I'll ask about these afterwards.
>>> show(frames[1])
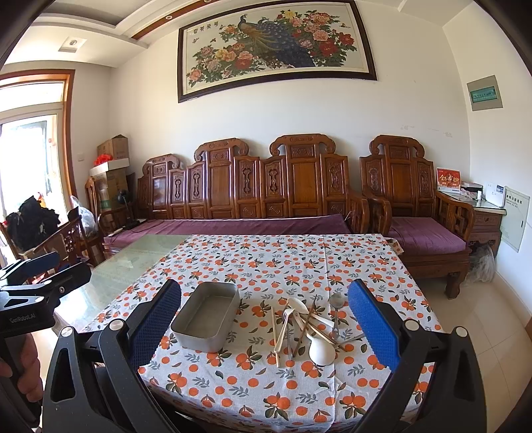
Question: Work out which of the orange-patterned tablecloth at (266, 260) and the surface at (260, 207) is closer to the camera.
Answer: the orange-patterned tablecloth at (266, 260)

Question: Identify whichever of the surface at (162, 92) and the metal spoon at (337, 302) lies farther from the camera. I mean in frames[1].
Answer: the surface at (162, 92)

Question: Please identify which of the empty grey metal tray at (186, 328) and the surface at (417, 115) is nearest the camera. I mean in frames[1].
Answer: the empty grey metal tray at (186, 328)

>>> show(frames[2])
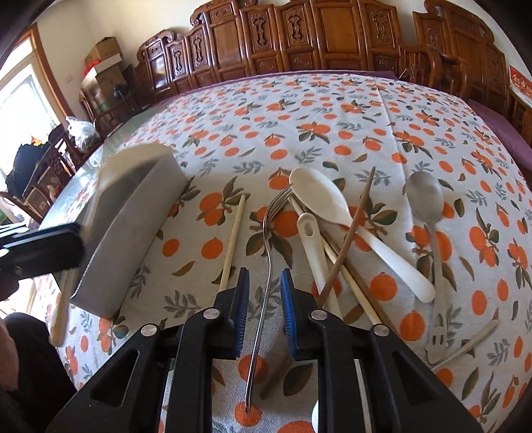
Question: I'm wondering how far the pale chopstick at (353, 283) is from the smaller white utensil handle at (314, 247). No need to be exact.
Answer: 4 cm

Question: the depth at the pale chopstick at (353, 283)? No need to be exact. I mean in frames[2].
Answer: 13 cm

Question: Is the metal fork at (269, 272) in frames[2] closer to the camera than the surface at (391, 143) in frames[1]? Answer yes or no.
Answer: yes

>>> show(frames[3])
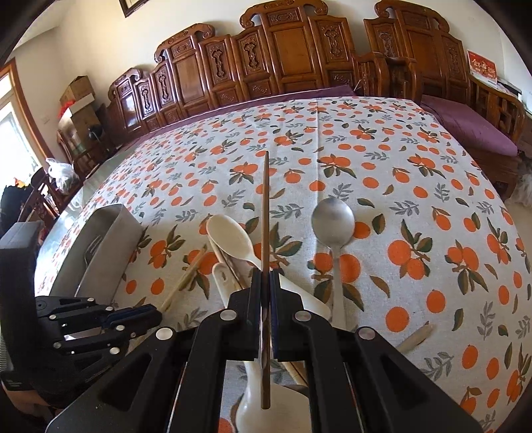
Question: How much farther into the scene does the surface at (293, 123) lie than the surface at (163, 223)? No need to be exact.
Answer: 12 cm

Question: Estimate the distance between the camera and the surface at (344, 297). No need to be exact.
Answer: 15 cm

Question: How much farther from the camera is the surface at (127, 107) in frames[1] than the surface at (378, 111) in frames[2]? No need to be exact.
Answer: 149 cm

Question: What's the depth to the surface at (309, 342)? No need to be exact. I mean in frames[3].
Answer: 7 cm

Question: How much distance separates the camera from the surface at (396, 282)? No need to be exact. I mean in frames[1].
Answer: 53 cm

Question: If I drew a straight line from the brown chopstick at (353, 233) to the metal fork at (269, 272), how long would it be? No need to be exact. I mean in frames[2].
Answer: 7 cm

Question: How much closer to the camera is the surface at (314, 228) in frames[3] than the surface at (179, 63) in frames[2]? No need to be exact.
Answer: 92 cm

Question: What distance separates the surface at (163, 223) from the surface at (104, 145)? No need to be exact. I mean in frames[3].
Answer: 190 cm

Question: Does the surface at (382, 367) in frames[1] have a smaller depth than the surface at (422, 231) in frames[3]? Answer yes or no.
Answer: no

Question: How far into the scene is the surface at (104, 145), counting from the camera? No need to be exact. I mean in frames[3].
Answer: 137 cm

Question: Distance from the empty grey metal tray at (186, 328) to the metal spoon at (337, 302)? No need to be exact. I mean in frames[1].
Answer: 40 cm

